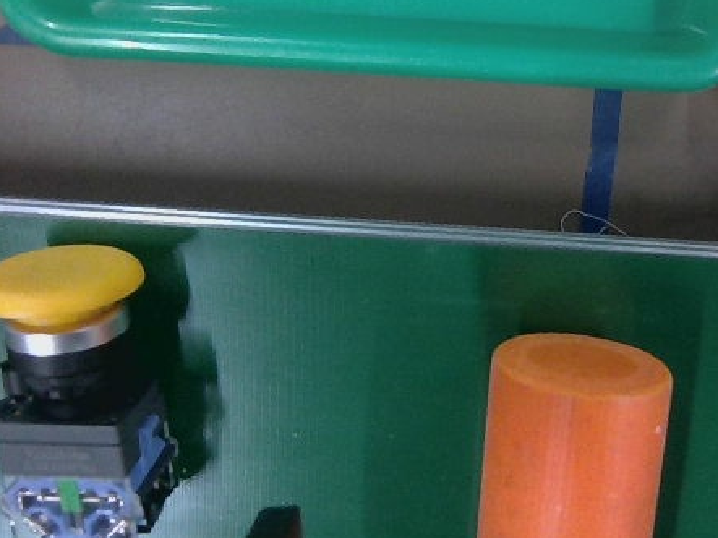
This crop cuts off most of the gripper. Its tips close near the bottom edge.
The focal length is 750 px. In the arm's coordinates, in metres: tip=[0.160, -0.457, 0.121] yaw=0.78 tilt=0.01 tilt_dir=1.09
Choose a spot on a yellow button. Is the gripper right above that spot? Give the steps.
Yellow button: pixel (52, 289)
Going straight down, the gripper lands at: (514, 482)
Offset right in the image ≈ -0.111 m
Offset up in the image ≈ 0.047 m
Image right, in the arm's axes = (cos(yaw), sin(yaw)) = (cos(0.78), sin(0.78)) = (0.711, 0.703)
Image up, in the arm's axes = (-sin(yaw), cos(yaw)) = (-0.703, 0.711)
Move = offset right · image right + offset up · image up = -0.111 · (0.711, 0.703) + 0.047 · (-0.703, 0.711) = (-0.112, -0.045) m
Target = tip + move = (0.160, -0.457) + (-0.112, -0.045) = (0.048, -0.502) m
Distance to move = √((-0.112)² + (-0.045)²) = 0.121 m
Lined up (within 0.02 m)? 0.121 ≥ 0.02, so no
